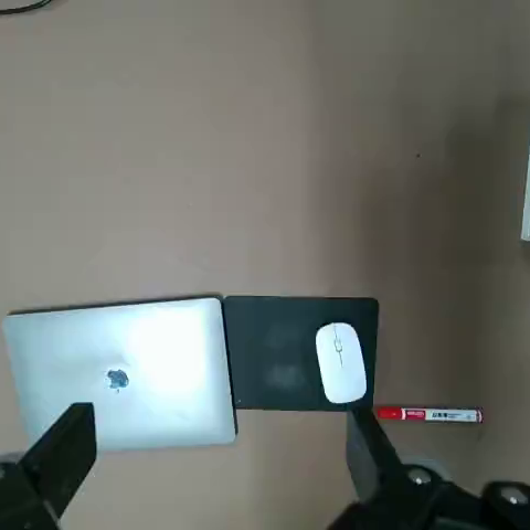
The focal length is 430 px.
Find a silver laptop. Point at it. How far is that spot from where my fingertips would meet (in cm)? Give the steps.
Where the fingertips would meet: at (224, 410), depth: about 15.6 cm
Silver laptop: at (148, 363), depth: about 59.3 cm
Ahead = object depth - fingertip depth = 59.3 - 15.6 = 43.7 cm
Right of the fingertips: about -12.8 cm
Down from the fingertips: about 7.8 cm
Total distance = sqrt(ahead^2 + right^2 + down^2) = sqrt(43.7^2 + (-12.8)^2 + 7.8^2) = 46.2 cm
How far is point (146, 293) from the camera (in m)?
0.58
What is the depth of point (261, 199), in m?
0.56
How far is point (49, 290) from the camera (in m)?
0.59
